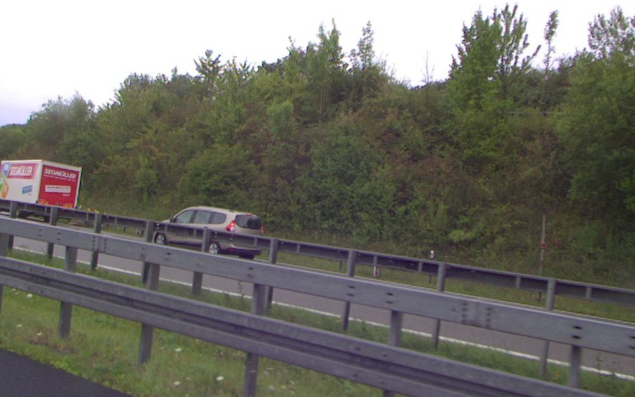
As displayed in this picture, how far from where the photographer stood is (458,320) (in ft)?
14.5

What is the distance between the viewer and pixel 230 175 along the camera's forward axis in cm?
3712

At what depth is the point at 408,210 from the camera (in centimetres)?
3024

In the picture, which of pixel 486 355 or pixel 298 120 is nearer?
pixel 486 355

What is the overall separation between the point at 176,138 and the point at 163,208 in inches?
241

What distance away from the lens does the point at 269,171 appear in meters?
35.0

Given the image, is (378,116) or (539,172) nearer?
(539,172)

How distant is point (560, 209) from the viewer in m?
28.1

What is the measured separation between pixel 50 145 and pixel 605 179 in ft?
172

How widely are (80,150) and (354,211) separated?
2883 centimetres

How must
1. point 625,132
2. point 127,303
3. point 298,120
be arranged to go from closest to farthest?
point 127,303
point 625,132
point 298,120

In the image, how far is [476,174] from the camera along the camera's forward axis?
3267 cm

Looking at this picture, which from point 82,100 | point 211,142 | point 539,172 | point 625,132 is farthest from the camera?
point 82,100

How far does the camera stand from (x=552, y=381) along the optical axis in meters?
6.93

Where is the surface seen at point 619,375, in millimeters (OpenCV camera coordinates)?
(3346, 1896, 6773)

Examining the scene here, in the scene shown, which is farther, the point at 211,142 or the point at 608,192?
the point at 211,142

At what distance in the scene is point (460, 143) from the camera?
33.1 meters

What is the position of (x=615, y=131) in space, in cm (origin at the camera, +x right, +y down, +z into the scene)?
(1147, -246, 2399)

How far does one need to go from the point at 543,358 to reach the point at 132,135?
4684 centimetres

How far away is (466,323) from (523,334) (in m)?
0.40

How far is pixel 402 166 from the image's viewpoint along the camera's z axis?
30.7 metres

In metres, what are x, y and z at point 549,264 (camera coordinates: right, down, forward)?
(9.24, 2.56, 24.52)

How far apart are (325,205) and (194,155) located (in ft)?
46.7
